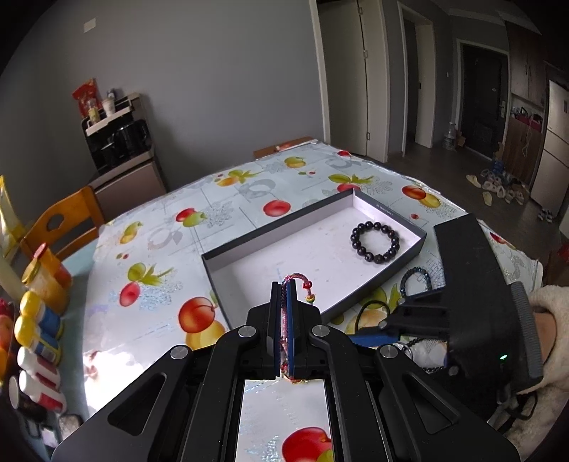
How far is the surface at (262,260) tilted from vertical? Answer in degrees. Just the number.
89
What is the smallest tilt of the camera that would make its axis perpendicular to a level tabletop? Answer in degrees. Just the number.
50
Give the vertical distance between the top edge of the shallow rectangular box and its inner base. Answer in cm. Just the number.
3.4
